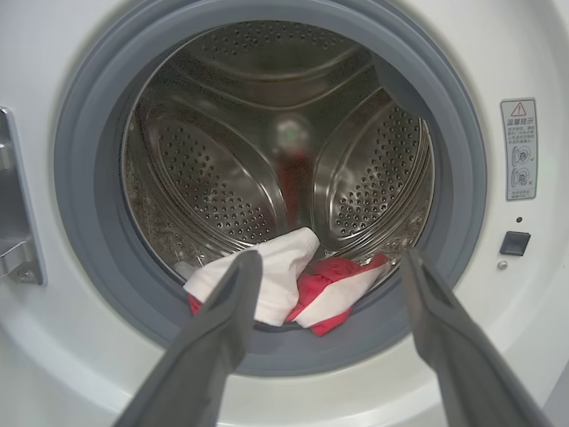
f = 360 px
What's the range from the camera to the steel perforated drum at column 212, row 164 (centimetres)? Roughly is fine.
Its depth is about 65 cm.
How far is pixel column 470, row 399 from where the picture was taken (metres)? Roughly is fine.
That's 0.06 m.
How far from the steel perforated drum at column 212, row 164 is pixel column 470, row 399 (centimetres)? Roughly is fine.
I'd say 62 cm.
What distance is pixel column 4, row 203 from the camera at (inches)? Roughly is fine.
Its depth is about 11 in.
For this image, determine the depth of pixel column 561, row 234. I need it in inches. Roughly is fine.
Looks like 11 in.
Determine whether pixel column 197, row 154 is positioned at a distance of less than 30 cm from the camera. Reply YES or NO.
NO.
